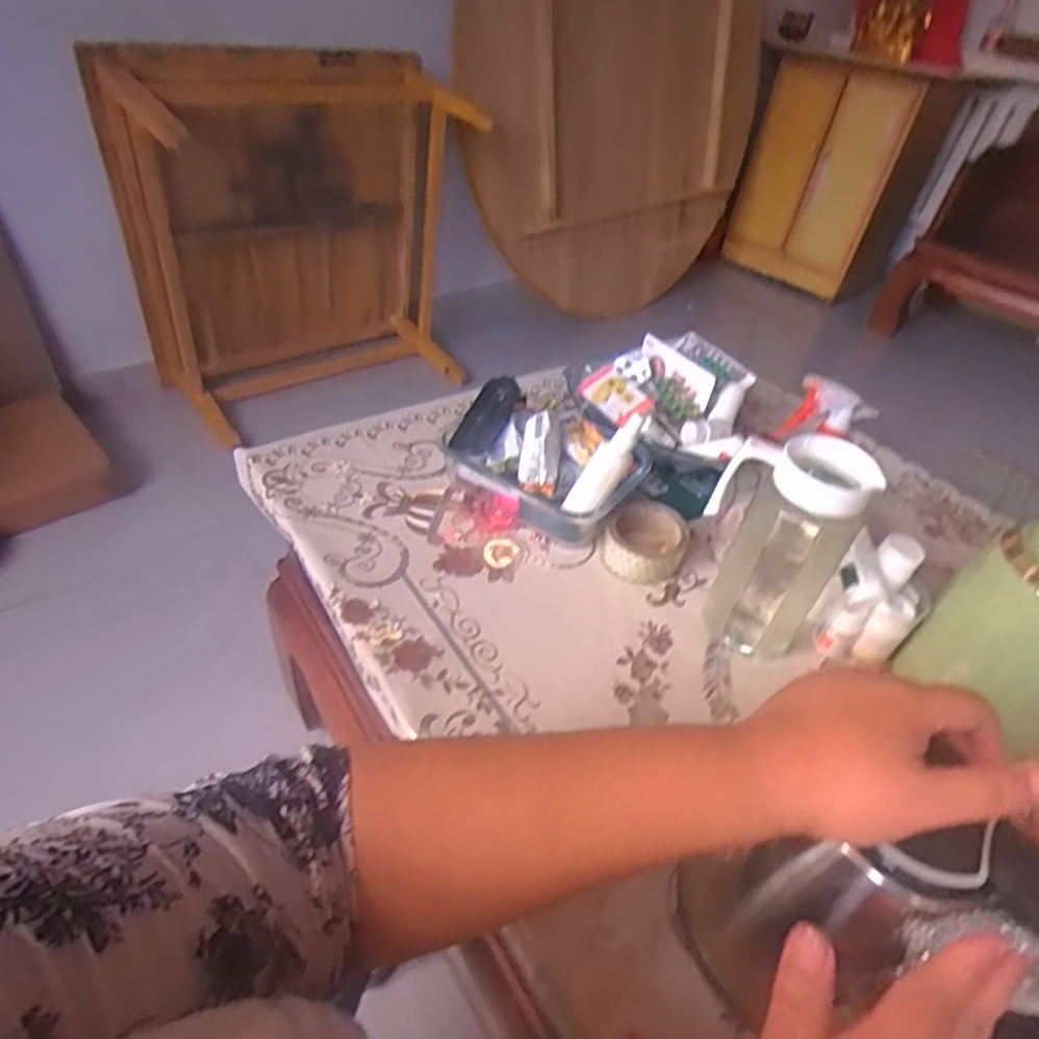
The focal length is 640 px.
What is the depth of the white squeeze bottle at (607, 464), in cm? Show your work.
Opposite edges: (643, 416), (573, 515)
Actual size ≈ 12.3 cm
Size in the image = sqrt((643 - 573)^2 + (515 - 416)^2) = 121 px
Depth = focal length * actual size / size in the image = 640 * 12.3 / 121 = 65.1 cm
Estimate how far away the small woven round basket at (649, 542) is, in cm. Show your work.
Opposite edges: (599, 542), (688, 542)
Actual size ≈ 9.7 cm
Size in the image = 688 - 599 = 89 px
Depth = focal length * actual size / size in the image = 640 * 9.7 / 89 = 69.8 cm
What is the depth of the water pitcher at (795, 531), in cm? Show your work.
Opposite edges: (848, 440), (728, 647)
Actual size ≈ 21.7 cm
Size in the image = sqrt((848 - 728)^2 + (647 - 440)^2) = 239 px
Depth = focal length * actual size / size in the image = 640 * 21.7 / 239 = 58.1 cm
